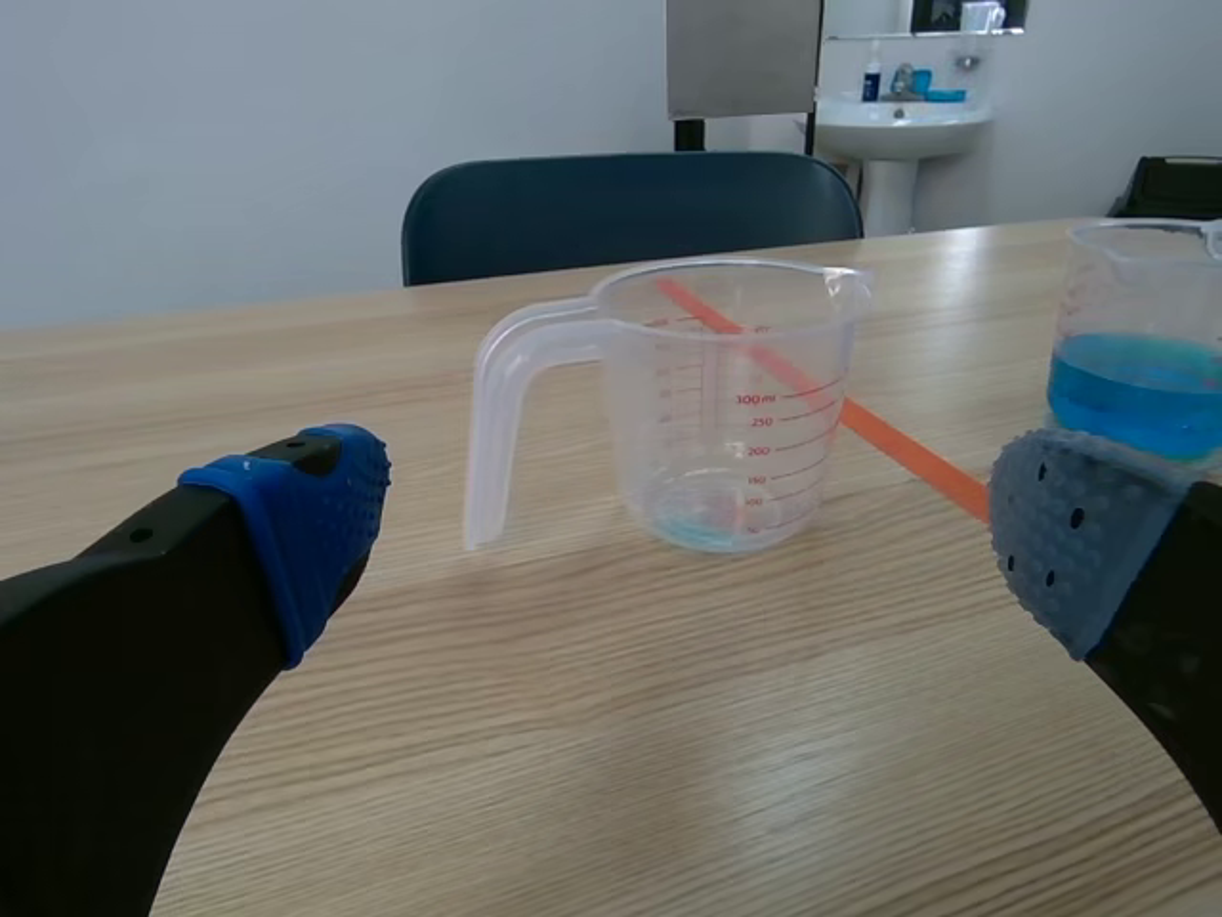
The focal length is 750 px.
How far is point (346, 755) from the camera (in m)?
0.20
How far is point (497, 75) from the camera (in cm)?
136.6
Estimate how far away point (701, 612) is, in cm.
24.5
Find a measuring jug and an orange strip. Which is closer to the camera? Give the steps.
Measuring jug: pixel (722, 352), depth ≈ 21.7 cm
Orange strip: pixel (951, 482), depth ≈ 31.3 cm
Depths: 21.7 < 31.3
Closer: measuring jug
